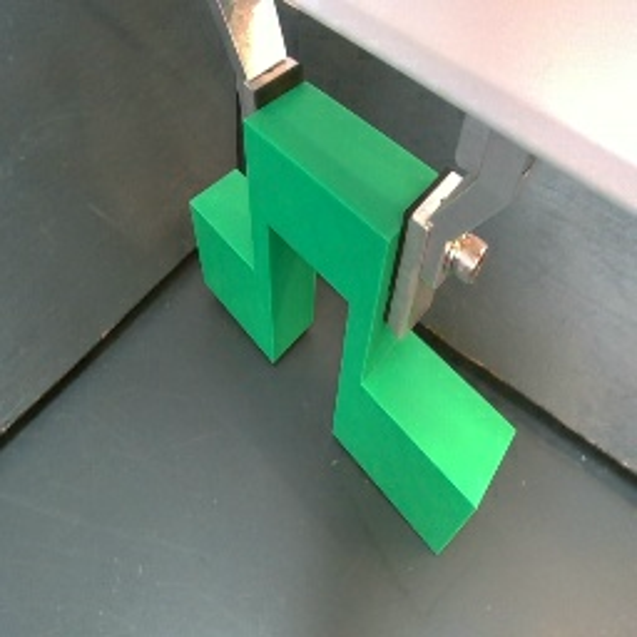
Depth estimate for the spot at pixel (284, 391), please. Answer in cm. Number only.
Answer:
20.2
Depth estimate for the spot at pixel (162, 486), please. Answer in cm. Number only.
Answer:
17.7
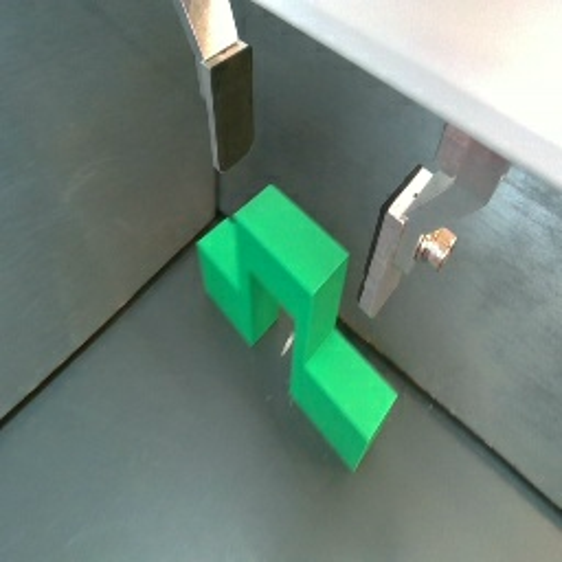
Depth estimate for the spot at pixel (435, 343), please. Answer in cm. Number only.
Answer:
24.4
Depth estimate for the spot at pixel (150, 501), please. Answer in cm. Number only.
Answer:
21.9
